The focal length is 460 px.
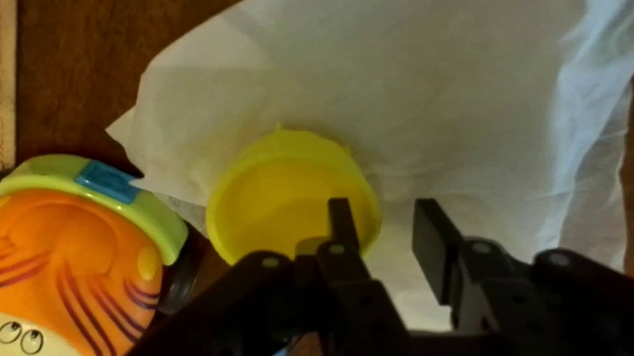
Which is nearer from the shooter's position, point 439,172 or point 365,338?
point 365,338

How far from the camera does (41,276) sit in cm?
16.2

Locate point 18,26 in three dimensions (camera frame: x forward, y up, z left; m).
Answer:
(0.162, 0.055, 0.108)

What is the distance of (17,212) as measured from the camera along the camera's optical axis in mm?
165

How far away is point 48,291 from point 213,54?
0.10 meters

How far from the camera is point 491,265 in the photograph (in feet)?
0.40

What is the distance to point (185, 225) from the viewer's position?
20.5 cm

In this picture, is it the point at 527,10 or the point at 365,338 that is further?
the point at 527,10

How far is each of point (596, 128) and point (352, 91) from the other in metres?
0.09

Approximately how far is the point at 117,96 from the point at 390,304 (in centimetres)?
13.4

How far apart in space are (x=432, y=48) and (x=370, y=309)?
0.301 feet

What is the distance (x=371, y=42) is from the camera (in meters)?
0.15

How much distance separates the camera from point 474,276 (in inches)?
4.55

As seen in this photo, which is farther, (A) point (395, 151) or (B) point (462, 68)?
(A) point (395, 151)

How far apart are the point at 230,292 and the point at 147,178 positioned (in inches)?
3.73

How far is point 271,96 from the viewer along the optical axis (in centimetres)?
16.2

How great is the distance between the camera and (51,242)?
0.535ft

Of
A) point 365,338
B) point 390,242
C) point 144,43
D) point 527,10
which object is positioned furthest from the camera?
point 390,242

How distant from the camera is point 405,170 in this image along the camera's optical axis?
0.18 m

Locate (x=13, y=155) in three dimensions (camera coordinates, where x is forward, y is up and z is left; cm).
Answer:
(19.6, 1.0, 13.2)

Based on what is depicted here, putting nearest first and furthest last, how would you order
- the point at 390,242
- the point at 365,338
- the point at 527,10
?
the point at 365,338
the point at 527,10
the point at 390,242

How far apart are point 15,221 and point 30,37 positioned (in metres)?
0.07

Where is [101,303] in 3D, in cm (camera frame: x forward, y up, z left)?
(16.8, -4.6, 7.9)
